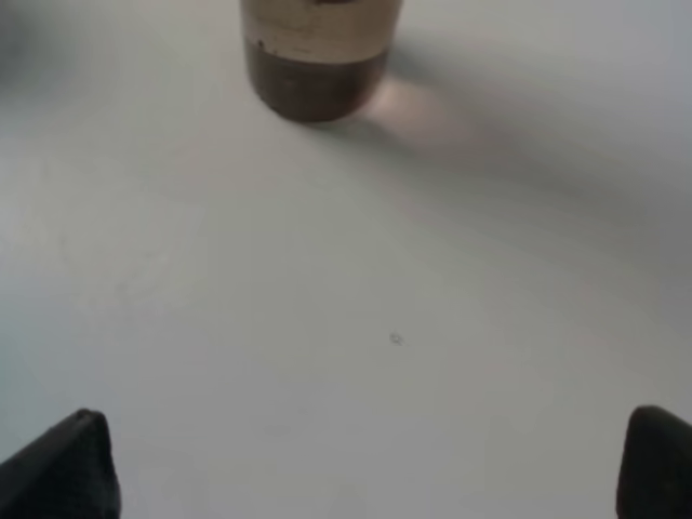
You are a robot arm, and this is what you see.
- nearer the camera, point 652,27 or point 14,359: Point 14,359
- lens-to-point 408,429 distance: 27 cm
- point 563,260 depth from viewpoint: 30 cm
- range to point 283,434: 26 cm
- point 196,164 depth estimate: 29 cm
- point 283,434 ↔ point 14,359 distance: 11 cm
